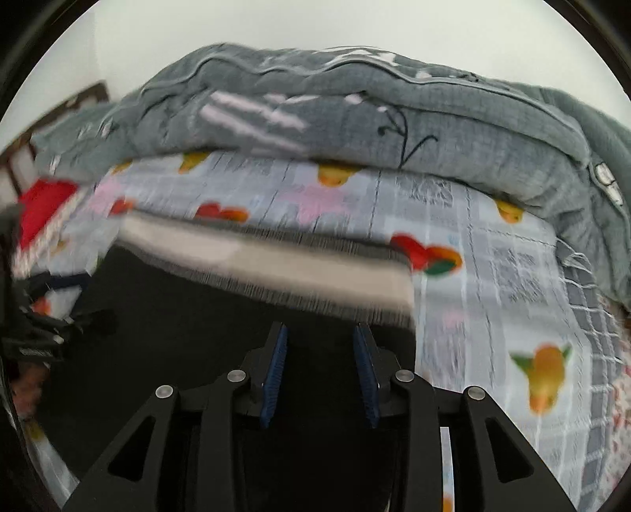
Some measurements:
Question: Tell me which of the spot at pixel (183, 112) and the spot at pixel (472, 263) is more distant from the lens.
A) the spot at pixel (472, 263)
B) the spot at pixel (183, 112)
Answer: B) the spot at pixel (183, 112)

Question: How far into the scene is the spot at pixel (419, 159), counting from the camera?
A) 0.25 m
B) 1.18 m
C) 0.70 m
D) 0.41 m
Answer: A) 0.25 m

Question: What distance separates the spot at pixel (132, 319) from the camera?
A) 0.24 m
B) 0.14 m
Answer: B) 0.14 m

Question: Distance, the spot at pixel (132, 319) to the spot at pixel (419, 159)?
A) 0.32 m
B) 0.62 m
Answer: A) 0.32 m

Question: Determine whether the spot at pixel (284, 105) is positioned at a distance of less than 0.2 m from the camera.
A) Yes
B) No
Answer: B) No

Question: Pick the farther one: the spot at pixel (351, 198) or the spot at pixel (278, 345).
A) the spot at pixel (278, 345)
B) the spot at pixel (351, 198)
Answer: B) the spot at pixel (351, 198)

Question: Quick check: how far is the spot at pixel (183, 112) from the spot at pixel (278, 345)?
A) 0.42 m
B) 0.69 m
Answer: A) 0.42 m

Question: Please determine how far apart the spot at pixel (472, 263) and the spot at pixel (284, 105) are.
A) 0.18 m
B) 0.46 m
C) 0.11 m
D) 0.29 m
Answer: D) 0.29 m

